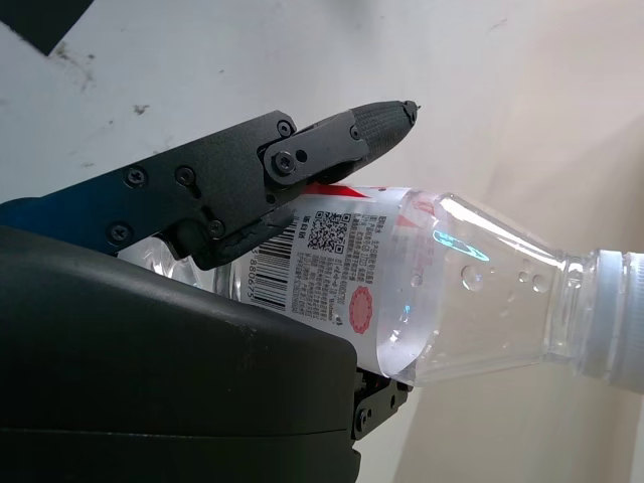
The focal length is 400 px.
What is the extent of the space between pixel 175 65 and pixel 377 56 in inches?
7.09

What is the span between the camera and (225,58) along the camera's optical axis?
192mm

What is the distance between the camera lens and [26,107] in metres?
0.13

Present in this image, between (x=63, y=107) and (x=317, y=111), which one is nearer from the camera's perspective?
(x=63, y=107)

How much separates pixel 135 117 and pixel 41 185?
0.146ft

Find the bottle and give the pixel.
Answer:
(342, 257)

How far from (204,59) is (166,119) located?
1.40 inches

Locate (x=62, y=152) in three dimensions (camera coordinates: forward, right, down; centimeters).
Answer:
(14.0, -9.5, -3.2)

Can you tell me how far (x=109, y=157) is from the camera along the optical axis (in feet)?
0.50

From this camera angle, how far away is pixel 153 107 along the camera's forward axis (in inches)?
6.52

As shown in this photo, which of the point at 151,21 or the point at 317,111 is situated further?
the point at 317,111

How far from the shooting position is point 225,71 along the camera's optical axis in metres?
0.19

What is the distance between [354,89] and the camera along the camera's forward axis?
28.3cm

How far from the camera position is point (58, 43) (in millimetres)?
134

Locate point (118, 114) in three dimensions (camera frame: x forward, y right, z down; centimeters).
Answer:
(15.4, -8.3, -5.0)

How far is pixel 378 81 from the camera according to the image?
307 mm

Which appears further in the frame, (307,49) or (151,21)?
(307,49)

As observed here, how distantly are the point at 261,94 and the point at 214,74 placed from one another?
0.102 feet
